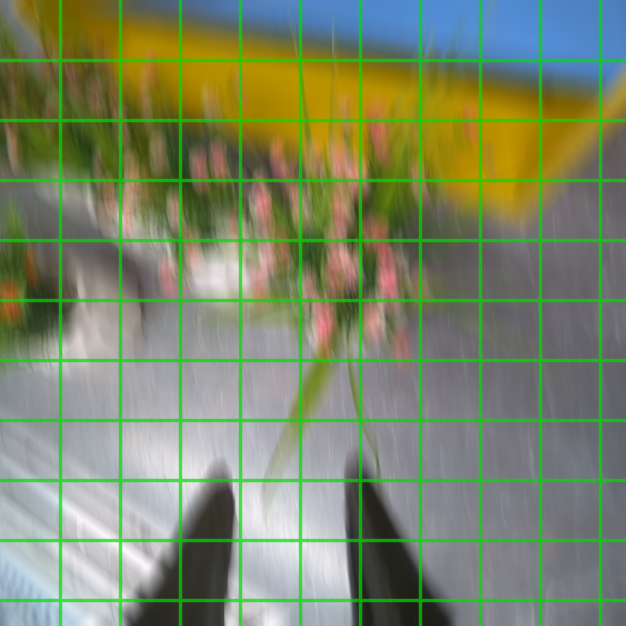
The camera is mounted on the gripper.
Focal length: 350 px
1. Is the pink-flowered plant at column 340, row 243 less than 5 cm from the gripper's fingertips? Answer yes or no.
no
